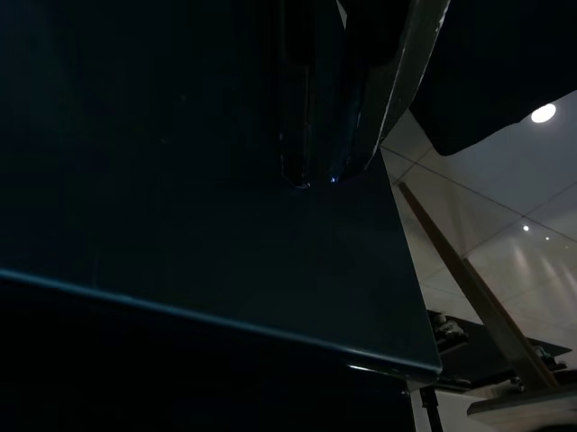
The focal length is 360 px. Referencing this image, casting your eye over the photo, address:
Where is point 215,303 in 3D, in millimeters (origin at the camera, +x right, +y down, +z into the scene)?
(-16, 18, 78)

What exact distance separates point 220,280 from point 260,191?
2.9 cm

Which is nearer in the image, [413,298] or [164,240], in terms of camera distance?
[164,240]

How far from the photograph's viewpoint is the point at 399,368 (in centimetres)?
9.4

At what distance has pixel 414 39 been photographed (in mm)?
61

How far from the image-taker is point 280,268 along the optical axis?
3.56 inches

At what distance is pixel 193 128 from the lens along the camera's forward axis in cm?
10.0

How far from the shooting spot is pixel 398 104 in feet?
0.24

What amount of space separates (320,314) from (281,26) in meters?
0.06

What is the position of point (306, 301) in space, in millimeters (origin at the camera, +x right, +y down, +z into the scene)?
(4, 19, 89)

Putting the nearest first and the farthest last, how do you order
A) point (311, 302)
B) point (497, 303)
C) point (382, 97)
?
point (382, 97), point (311, 302), point (497, 303)

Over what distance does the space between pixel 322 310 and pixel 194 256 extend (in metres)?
0.03

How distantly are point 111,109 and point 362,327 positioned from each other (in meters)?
0.09

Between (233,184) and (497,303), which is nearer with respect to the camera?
(233,184)

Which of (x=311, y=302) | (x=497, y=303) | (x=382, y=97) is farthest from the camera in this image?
(x=497, y=303)

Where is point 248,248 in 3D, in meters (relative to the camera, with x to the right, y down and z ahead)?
(-0.010, 0.006, 0.089)

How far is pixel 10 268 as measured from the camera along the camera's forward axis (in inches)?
2.52

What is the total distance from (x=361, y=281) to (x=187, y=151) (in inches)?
2.37

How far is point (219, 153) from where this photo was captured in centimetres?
9.9

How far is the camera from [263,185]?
0.329ft

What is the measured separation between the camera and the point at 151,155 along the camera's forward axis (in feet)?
0.30

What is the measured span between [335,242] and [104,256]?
6.0 cm
